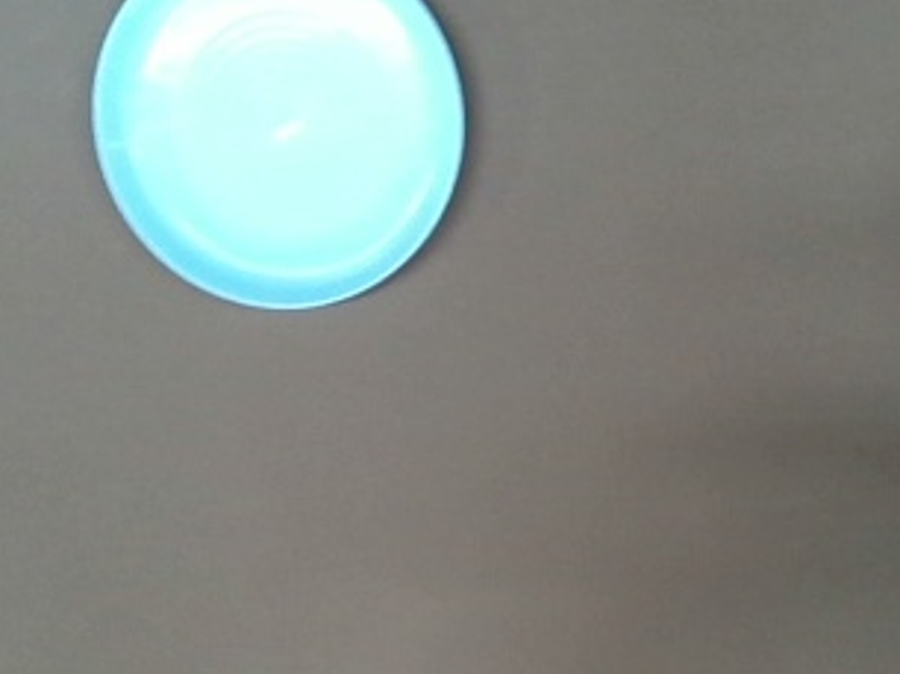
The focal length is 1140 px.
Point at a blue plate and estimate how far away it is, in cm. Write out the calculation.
Pixel: (280, 116)
Opposite edges: (95, 117), (463, 117)
Size in pixels = 463 - 95 = 368 px
True size ≈ 18.5 cm
Distance = focal length · true size / size in pixels = 1140 · 18.5 / 368 = 57.3 cm
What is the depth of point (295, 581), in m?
0.652
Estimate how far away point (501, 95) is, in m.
0.570
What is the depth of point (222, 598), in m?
0.658
